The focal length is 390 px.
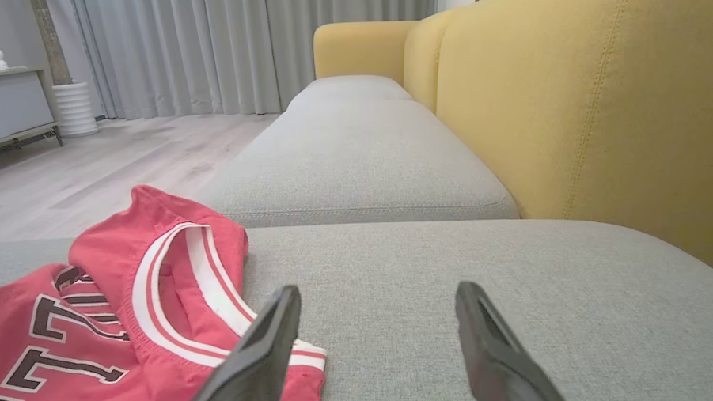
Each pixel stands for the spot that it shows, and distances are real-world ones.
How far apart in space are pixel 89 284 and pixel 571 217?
1.963 feet

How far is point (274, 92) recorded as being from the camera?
363.3 cm

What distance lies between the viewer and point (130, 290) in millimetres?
260

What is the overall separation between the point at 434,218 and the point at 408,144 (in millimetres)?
273

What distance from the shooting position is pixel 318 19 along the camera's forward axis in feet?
11.327

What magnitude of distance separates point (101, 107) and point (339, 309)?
408.4 centimetres

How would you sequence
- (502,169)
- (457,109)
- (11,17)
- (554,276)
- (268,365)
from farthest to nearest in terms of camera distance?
(11,17) → (457,109) → (502,169) → (554,276) → (268,365)

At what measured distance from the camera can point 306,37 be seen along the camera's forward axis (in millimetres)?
3491

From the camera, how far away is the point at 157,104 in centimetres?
363.4

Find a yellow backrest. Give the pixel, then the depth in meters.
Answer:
[616, 84], 0.511 meters

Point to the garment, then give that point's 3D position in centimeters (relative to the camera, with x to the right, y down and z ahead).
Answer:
[24, 361], at (-19.8, 9.4, 22.2)

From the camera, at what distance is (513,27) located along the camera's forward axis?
788 millimetres

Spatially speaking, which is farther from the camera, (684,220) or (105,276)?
(684,220)

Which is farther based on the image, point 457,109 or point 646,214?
point 457,109

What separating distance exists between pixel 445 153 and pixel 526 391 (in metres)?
0.744

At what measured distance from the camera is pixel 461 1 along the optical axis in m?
2.476

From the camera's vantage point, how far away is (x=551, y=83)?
0.612 m

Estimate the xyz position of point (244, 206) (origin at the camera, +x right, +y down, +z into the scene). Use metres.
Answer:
(-0.178, 0.010, 0.636)

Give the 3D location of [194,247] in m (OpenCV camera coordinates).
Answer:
(-0.126, 0.037, 0.306)
